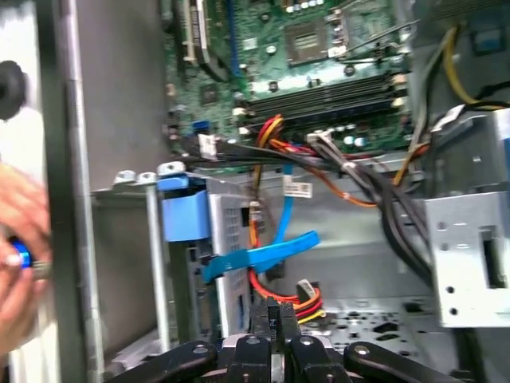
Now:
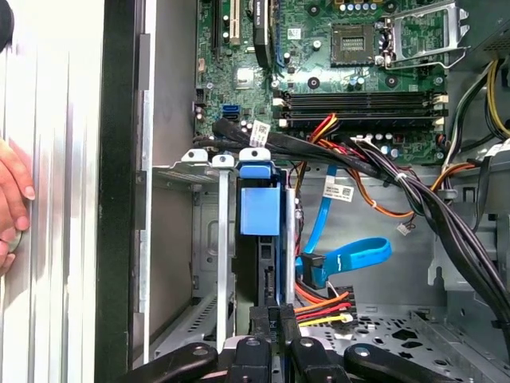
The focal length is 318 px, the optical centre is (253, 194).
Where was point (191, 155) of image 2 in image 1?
[122, 176]
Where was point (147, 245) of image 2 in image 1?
[91, 257]
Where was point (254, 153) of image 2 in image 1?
[171, 167]
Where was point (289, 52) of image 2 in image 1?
[247, 62]
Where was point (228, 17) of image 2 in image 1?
[186, 42]
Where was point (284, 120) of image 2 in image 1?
[244, 128]
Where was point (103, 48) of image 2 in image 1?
[40, 99]
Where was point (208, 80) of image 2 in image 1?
[178, 103]
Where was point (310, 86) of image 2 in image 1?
[270, 90]
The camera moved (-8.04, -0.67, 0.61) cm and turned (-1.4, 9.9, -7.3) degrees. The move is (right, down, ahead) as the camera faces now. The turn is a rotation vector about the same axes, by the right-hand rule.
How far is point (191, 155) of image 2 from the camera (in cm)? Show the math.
In image 1: (122, 176)
Lens distortion: small
Corrected for the turn = (122, 176) rotated by (1.4, -9.9, 7.3) degrees = (56, 144)
Disparity in x = 56 - 191 = -135 px
Pixels from centre = 56 - 253 = -197 px
Depth = (focal length * move right - pixels from centre * move ahead) / disparity = (318 * (-8.04) - (-197) * 0.61) / (-135) = (-2556.72 - (-120.17)) / (-135) = -2436.55 / (-135) = 18.0 cm
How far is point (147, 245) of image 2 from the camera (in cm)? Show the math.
In image 1: (91, 257)
Lens distortion: small
Corrected for the turn = (91, 257) rotated by (1.4, -9.9, 7.3) degrees = (8, 229)
Disparity in x = 8 - 147 = -139 px
Pixels from centre = 8 - 253 = -245 px
Depth = (focal length * move right - pixels from centre * move ahead) / disparity = (318 * (-8.04) - (-245) * 0.61) / (-139) = (-2556.72 - (-149.45)) / (-139) = -2407.27 / (-139) = 17.3 cm
